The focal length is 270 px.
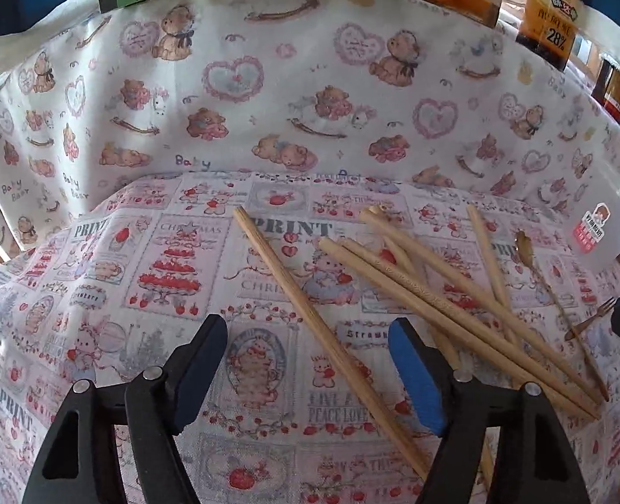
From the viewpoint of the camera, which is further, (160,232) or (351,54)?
(160,232)

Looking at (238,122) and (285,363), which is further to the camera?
(238,122)

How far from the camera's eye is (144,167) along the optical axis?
184mm

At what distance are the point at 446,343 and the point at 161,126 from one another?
22.4 centimetres

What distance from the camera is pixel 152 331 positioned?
11.8 centimetres

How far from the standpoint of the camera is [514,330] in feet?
0.420

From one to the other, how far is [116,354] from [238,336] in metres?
0.069

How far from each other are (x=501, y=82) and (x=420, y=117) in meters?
0.075

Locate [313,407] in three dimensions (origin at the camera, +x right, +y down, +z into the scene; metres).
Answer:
(0.002, 0.069, 0.105)

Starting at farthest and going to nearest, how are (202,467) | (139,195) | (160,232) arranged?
(139,195) → (160,232) → (202,467)

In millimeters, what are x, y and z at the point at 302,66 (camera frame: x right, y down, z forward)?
(-4, -106, 128)

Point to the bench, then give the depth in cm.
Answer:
[101,307], 12.1 cm

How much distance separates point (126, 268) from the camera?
0.140 metres

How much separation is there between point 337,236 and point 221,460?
0.460ft

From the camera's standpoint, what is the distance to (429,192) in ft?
0.681

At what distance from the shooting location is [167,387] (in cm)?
6.4

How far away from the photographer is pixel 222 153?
0.186m

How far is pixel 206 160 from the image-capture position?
0.190m
